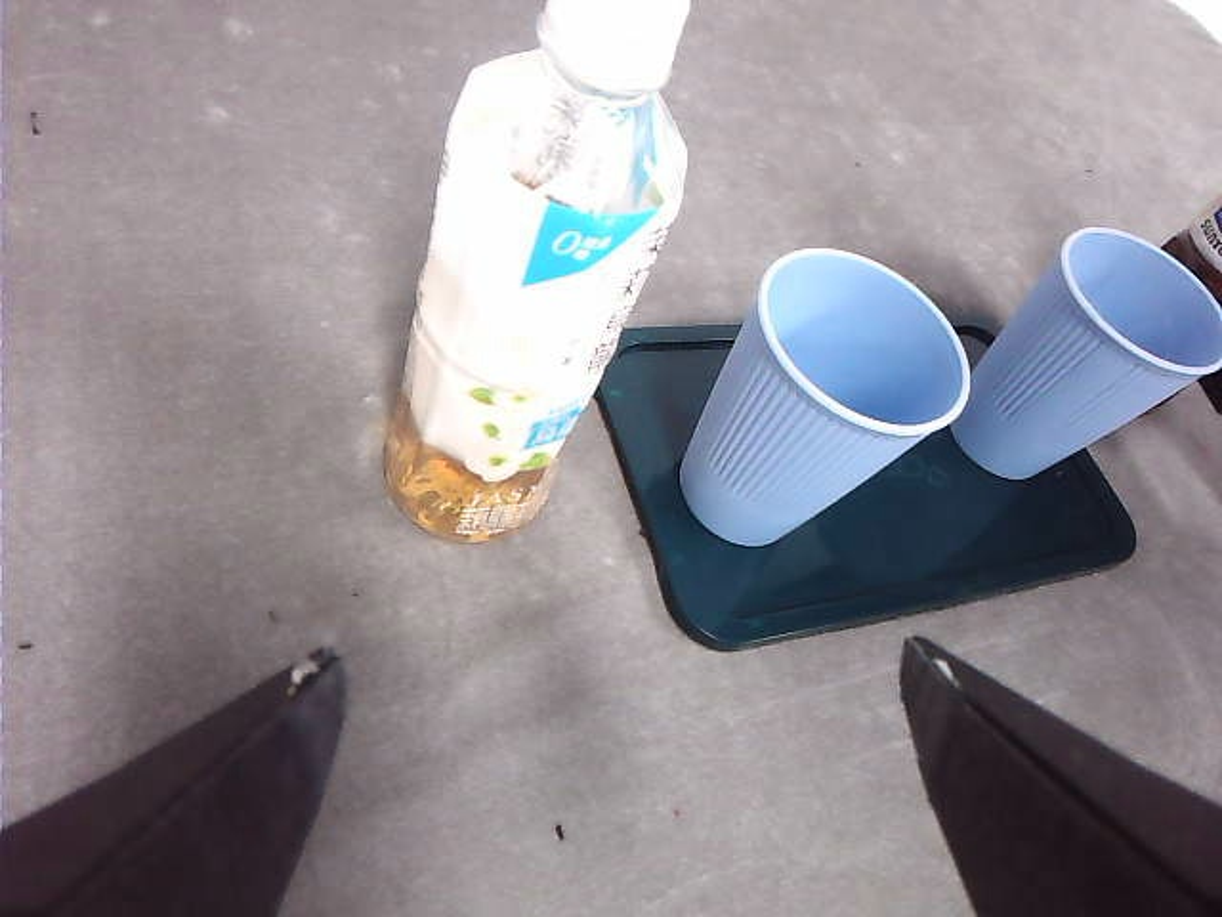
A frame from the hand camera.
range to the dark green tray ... 16.1 in
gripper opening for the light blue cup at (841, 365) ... 2.8 in
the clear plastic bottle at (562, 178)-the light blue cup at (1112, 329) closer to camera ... the clear plastic bottle
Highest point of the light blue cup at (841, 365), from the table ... 4.4 in
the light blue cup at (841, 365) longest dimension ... 4.6 in
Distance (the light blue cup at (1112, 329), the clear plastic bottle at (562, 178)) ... 10.4 in
